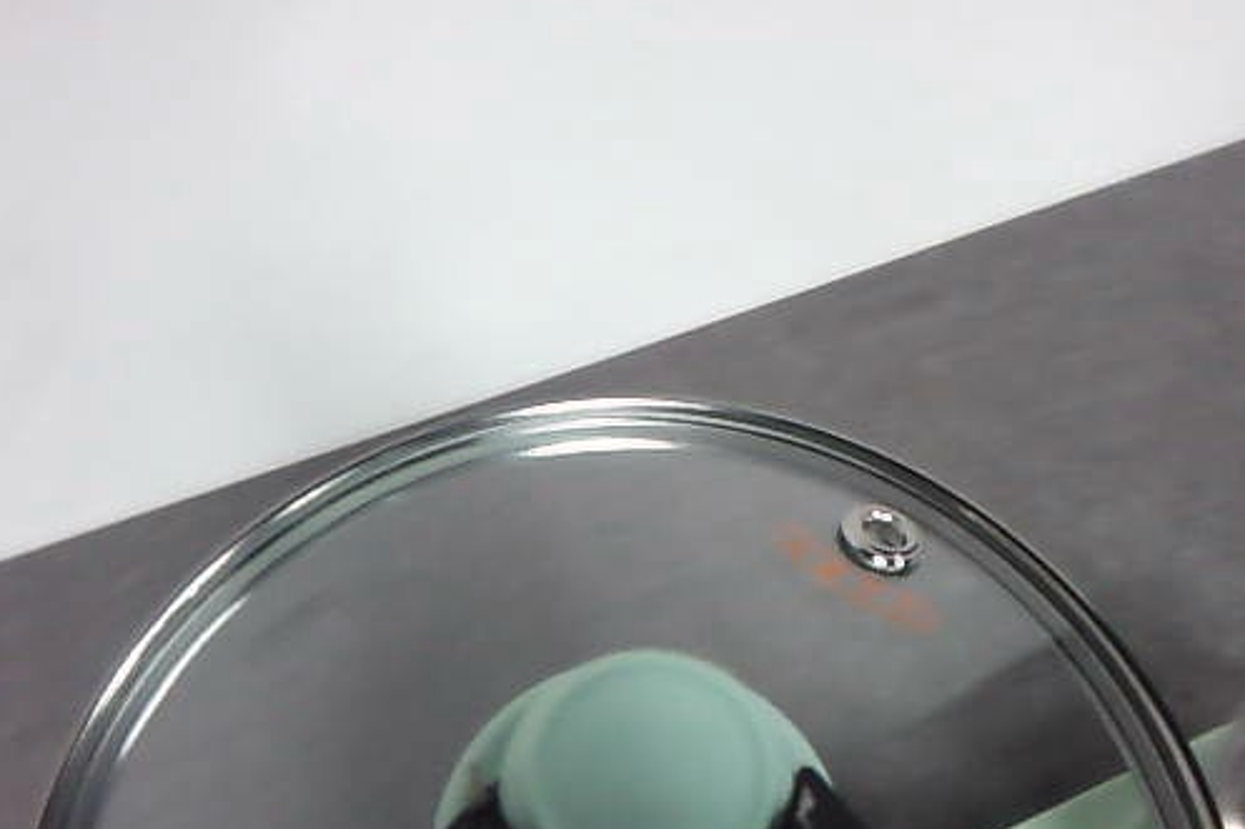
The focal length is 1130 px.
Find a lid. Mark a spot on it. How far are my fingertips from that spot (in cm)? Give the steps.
Where the fingertips would meet: at (659, 815), depth ≈ 12.3 cm
Lid: at (261, 785), depth ≈ 16.7 cm
Ahead = object depth - fingertip depth = 16.7 - 12.3 = 4.4 cm
Right of the fingertips ≈ -5.8 cm
Down from the fingertips ≈ 0.6 cm
Straight-line distance = √(ahead² + right² + down²) = √(4.4² + (-5.8)² + 0.6²) = 7.3 cm
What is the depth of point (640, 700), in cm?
11.8
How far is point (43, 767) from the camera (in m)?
0.46
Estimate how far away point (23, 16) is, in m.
0.36
